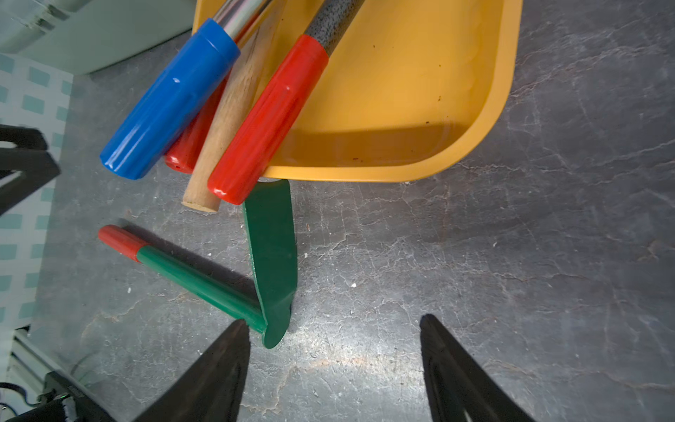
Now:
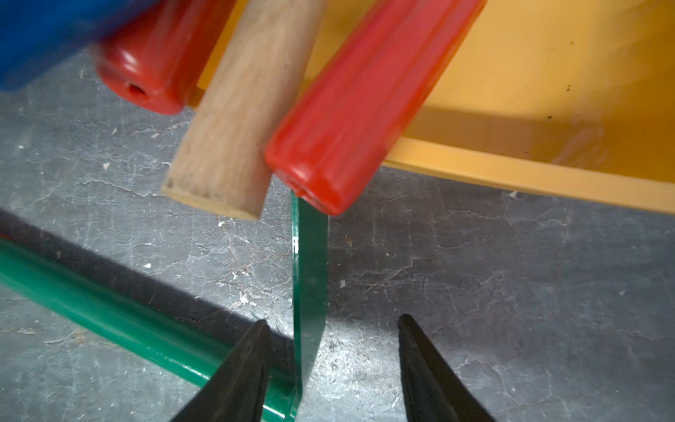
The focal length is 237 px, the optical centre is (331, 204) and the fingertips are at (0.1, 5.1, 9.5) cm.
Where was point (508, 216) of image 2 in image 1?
[405, 198]
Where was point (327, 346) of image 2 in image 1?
[299, 295]
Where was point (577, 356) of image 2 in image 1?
[462, 295]
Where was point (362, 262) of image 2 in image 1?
[316, 240]
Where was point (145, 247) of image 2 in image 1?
[208, 244]
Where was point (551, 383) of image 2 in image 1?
[443, 316]
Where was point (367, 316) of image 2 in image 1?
[320, 275]
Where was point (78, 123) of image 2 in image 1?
[177, 180]
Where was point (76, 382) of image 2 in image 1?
[182, 321]
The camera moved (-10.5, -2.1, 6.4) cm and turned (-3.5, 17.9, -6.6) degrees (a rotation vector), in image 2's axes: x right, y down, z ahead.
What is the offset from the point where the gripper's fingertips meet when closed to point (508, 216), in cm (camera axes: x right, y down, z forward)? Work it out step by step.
Match in image 1: (405, 198)
Lens distortion: small
With the camera's turn undone = (405, 198) rotated by (3.5, -17.9, 6.6) degrees = (330, 188)
Shift in x = 330 - 508 = -178 px
Pixels from centre = 330 - 331 = -1 px
Depth = (focal length * move right - pixels from centre * move ahead) / shift = (237 * (-10.5) - (-1) * 6.4) / (-178) = (-2488.5 - (-6.4)) / (-178) = -2482.1 / (-178) = 13.9 cm
Right of the camera = (x - centre x) * depth / focal length = (508 - 331) * 13.9 / 237 = 10.4 cm
Down from the camera = (y - centre y) * depth / focal length = (216 - 204) * 13.9 / 237 = 0.7 cm
From the fingertips = (right, down, depth) - fingertips = (10.4, 0.7, 13.9) - (0.1, 5.1, 9.5) = (10.3, -4.4, 4.4) cm
If I closed now, would that point be between the fingertips? no
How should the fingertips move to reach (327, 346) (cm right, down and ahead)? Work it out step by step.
Match in image 1: (299, 295)
Lens distortion: small
With the camera's turn undone = (299, 295) rotated by (3.5, -17.9, 6.6) degrees = (209, 278)
Shift in x = 209 - 327 = -118 px
Pixels from centre = 209 - 331 = -122 px
Depth = (focal length * move right - pixels from centre * move ahead) / shift = (237 * (-10.5) - (-122) * 6.4) / (-118) = (-2488.5 - (-780.8)) / (-118) = -1707.7 / (-118) = 14.5 cm
Right of the camera: about -0.3 cm
Down from the camera: about 8.1 cm
From the fingertips = (right, down, depth) - fingertips = (-0.3, 8.1, 14.5) - (0.1, 5.1, 9.5) = (-0.4, 3.0, 5.0) cm
If I closed now, would that point be between the fingertips? no
